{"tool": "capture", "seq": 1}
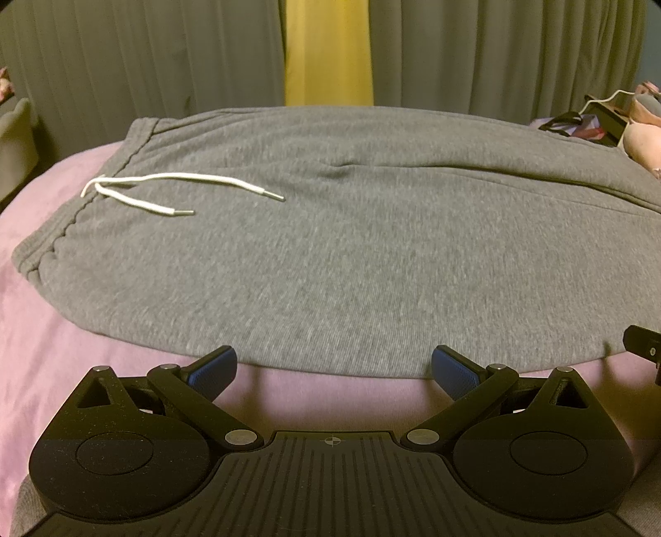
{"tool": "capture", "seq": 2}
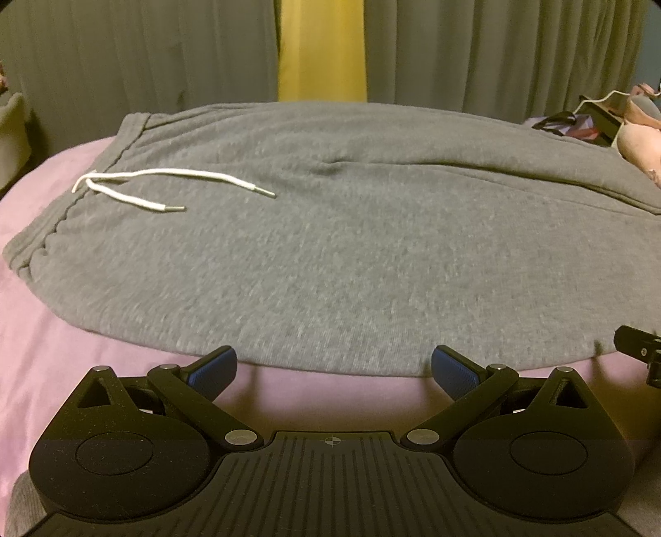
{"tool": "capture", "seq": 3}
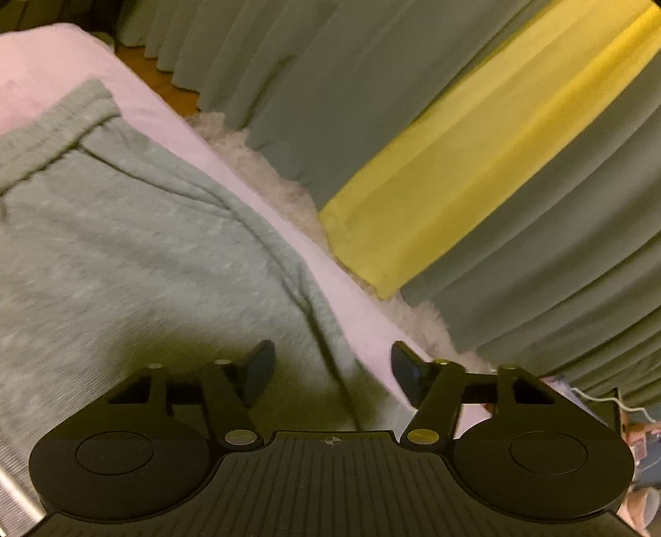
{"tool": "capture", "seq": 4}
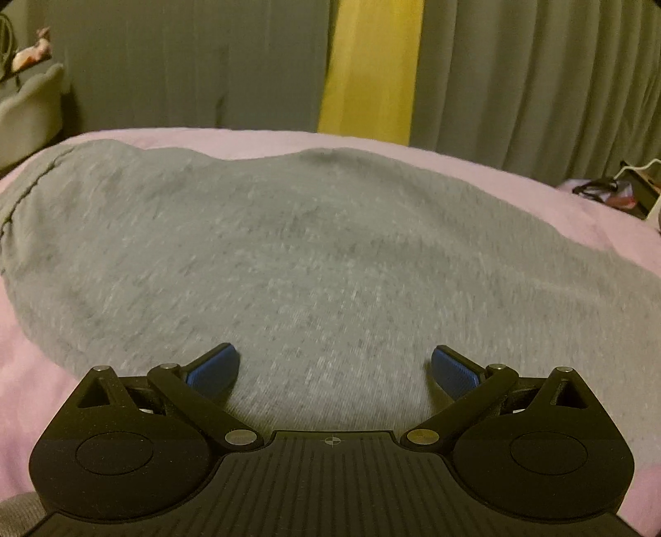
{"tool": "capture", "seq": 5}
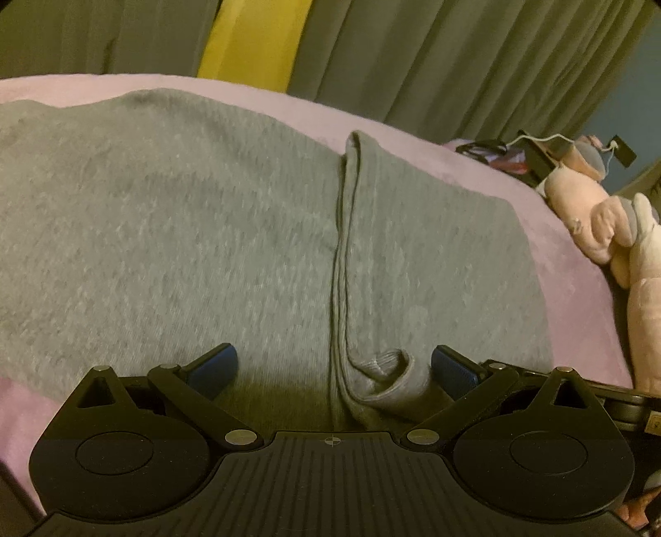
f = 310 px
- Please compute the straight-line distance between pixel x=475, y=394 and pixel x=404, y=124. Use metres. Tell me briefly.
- Estimated: 1.172 m.
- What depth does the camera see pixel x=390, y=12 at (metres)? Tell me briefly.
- Estimated at 0.686 m.
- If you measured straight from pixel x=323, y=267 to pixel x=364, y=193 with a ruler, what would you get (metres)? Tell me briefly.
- 0.061 m
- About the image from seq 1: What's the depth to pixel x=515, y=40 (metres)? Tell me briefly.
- Roughly 0.651 m.
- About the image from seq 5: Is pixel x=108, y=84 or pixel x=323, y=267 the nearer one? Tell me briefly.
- It's pixel x=323, y=267.
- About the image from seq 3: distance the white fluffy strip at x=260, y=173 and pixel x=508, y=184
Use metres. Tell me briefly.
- 0.715 m or so.
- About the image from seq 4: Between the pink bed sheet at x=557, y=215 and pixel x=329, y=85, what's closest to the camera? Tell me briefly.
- the pink bed sheet at x=557, y=215
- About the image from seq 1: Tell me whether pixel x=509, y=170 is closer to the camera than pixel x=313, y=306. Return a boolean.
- False
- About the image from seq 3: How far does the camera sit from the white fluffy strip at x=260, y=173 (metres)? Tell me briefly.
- I'd say 0.920 m.
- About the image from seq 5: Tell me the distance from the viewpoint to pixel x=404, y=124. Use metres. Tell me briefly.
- Looks like 1.057 m.
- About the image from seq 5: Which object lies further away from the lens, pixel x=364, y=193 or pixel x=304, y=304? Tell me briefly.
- Pixel x=364, y=193 is the farther one.
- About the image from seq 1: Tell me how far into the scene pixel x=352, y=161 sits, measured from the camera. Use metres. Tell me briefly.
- About 0.292 m from the camera.
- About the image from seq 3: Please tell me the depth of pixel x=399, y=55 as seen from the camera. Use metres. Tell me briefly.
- Roughly 0.580 m.
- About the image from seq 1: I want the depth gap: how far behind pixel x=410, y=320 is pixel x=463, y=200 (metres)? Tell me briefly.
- About 0.074 m.
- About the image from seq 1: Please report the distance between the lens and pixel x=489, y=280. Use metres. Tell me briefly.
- The camera is 0.206 m from pixel x=489, y=280.
